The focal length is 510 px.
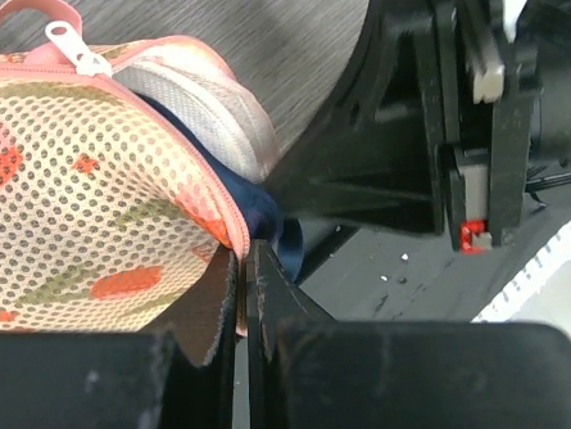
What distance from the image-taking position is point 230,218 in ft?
0.42

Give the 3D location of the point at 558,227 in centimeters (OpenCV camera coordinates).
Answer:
(18.5, 0.9, 35.1)

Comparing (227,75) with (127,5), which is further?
(127,5)

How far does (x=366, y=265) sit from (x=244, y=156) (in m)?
0.13

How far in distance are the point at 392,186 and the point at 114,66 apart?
0.355 feet

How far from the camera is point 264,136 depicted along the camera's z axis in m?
0.22

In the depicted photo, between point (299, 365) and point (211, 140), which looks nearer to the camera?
point (299, 365)

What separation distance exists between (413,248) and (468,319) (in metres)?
0.07

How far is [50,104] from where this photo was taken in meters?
0.14

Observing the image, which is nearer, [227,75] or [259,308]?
[259,308]

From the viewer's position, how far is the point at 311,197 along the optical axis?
20.9cm

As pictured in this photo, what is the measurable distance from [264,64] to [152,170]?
146 mm

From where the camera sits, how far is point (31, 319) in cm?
15.9

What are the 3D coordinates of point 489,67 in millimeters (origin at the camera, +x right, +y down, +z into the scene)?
(49, -35, 120)

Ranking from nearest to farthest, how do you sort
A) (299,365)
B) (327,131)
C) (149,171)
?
(299,365)
(149,171)
(327,131)

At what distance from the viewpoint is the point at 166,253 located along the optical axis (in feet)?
0.50

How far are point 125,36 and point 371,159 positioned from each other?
5.35 inches

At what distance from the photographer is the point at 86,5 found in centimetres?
22.5

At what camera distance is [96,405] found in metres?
0.03

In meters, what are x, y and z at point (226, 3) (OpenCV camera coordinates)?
(-0.030, -0.106, 0.246)

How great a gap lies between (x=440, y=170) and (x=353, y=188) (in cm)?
3.7

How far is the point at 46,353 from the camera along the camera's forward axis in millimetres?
33

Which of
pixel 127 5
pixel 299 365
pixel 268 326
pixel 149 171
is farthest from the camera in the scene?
pixel 127 5
